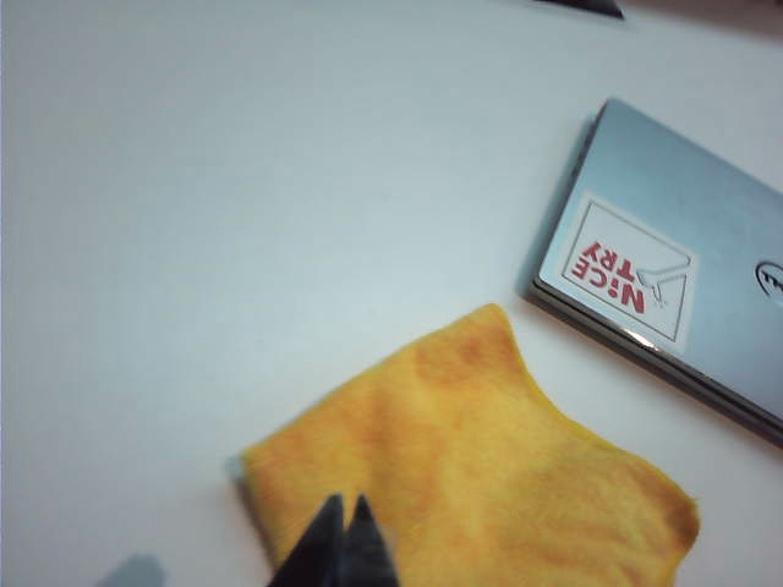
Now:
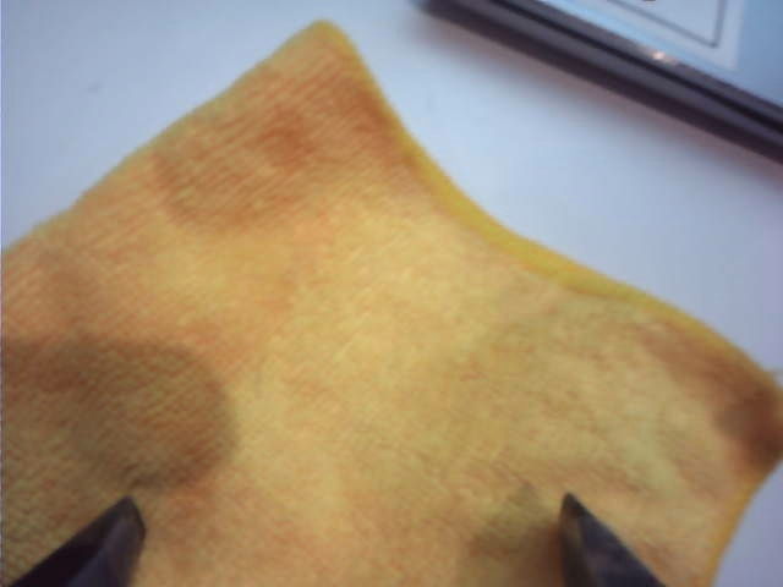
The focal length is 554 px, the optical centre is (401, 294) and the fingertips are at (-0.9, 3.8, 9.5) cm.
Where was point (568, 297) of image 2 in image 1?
[594, 449]
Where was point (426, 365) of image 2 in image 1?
[522, 471]
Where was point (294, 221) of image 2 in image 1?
[465, 388]
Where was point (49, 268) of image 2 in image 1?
[373, 387]
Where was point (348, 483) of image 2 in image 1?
[486, 519]
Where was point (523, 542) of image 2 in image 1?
[570, 557]
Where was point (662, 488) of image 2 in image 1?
[637, 544]
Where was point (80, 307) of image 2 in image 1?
[383, 406]
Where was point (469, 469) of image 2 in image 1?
[545, 521]
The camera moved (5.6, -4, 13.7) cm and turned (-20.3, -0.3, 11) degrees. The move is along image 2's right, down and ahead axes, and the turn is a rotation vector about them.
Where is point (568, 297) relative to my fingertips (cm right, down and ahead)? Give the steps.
Match in image 1: (594, 449)
Lens distortion: small
Corrected for the turn = (594, 449) rotated by (20.3, 0.3, -11) degrees = (600, 211)
Parallax in y = 211 − 297 = -86 px
Pixels from centre = 211 − 294 = -83 px
Depth = (focal length × move down − pixels from centre × move ahead) / parallax = (554 × (-4) − (-83) × 13.7) / (-86) = (-2216 − (-1137.1)) / (-86) = -1078.9 / (-86) = 12.5 cm
Right of the camera = (x − centre x) × depth / focal length = (568 − 401) × 12.5 / 554 = 3.8 cm
Down from the camera = (y − centre y) × depth / focal length = (297 − 294) × 12.5 / 554 = 0.1 cm
Offset = (right, down, depth) − fingertips = (3.8, 0.1, 12.5) − (-0.9, 3.8, 9.5) = (4.7, -3.7, 3.0) cm
Between the fingers? no
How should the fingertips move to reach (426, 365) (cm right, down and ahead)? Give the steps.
Match in image 1: (522, 471)
Lens distortion: small
Corrected for the turn = (522, 471) rotated by (20.3, 0.3, -11) degrees = (532, 245)
Parallax in y = 245 − 365 = -120 px
Pixels from centre = 245 − 294 = -49 px
Depth = (focal length × move down − pixels from centre × move ahead) / parallax = (554 × (-4) − (-49) × 13.7) / (-120) = (-2216 − (-671.3)) / (-120) = -1544.7 / (-120) = 12.9 cm
Right of the camera = (x − centre x) × depth / focal length = (426 − 401) × 12.9 / 554 = 0.6 cm
Down from the camera = (y − centre y) × depth / focal length = (365 − 294) × 12.9 / 554 = 1.7 cm
Offset = (right, down, depth) − fingertips = (0.6, 1.7, 12.9) − (-0.9, 3.8, 9.5) = (1.5, -2.1, 3.4) cm
Between the fingers? no
